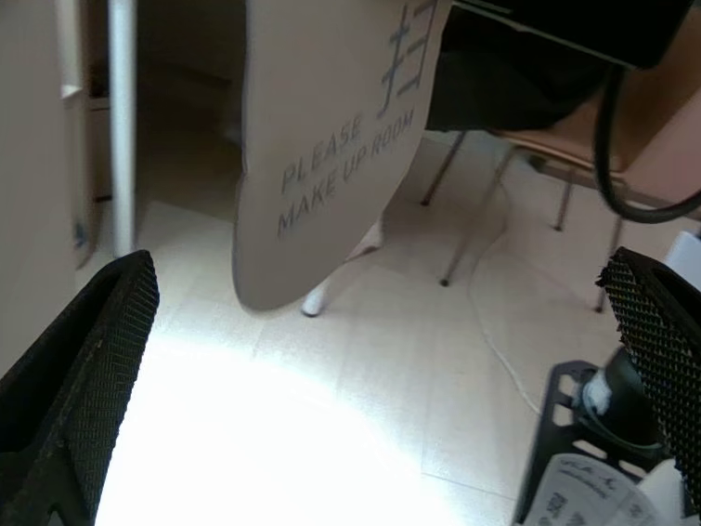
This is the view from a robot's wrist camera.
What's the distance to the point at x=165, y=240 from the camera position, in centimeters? 151.6
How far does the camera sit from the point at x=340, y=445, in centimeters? 119.3
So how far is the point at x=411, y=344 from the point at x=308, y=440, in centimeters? 41.3
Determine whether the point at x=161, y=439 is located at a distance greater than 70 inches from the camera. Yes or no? no
